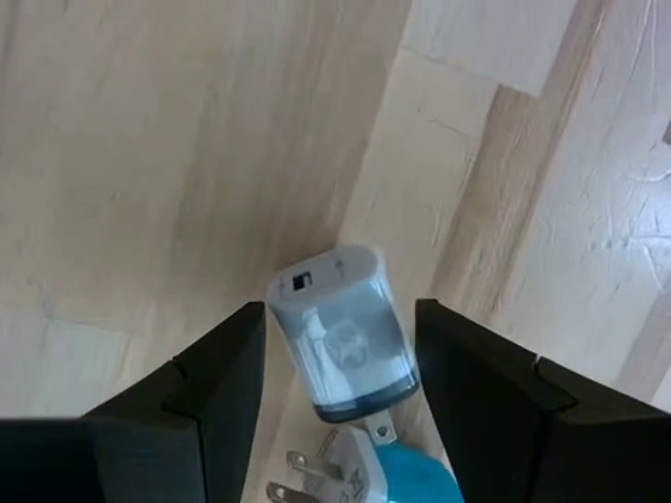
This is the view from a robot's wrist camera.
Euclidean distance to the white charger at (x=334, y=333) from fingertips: 0.5 cm
